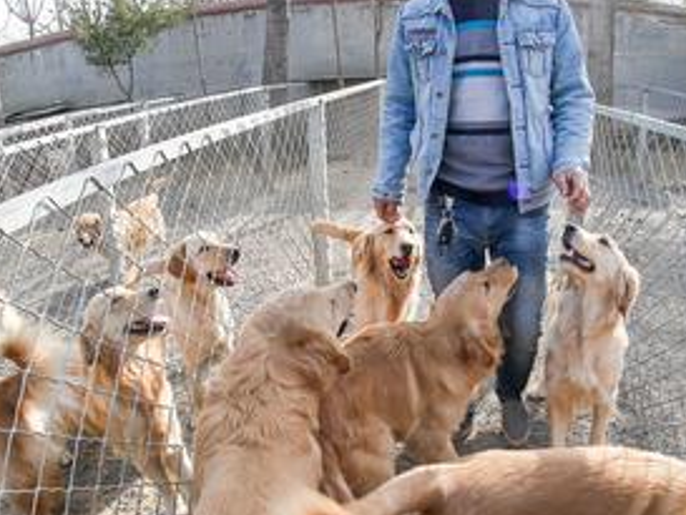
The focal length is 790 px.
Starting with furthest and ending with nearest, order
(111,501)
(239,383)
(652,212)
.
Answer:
(652,212) → (111,501) → (239,383)

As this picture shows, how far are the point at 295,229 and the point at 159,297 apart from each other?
143 inches

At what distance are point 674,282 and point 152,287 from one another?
4.42 metres

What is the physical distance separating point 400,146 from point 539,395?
1.79 meters

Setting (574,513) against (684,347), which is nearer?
(574,513)

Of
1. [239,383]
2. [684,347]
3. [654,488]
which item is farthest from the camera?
[684,347]

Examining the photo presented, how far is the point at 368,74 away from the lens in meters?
17.7

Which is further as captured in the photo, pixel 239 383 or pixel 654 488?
pixel 239 383

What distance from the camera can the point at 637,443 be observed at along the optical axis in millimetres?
4139

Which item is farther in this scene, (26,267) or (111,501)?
(26,267)

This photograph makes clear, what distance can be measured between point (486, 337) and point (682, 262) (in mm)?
4038

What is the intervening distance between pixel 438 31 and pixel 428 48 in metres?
0.08

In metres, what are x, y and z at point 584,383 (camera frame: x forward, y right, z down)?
(3.76, 1.19, 0.62)

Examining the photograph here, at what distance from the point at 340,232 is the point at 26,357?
7.11 feet

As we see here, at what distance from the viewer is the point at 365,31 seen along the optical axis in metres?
17.6

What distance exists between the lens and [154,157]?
125 inches

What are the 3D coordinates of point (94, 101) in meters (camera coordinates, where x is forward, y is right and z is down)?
(20.23, -5.82, -3.60)

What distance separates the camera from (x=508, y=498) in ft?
7.99

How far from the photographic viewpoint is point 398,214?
4.06m

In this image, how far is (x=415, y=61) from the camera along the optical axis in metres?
3.55

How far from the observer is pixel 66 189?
254 cm

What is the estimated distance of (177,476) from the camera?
3.58 metres

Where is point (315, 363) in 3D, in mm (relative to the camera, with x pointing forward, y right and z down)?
(3095, -102, 417)
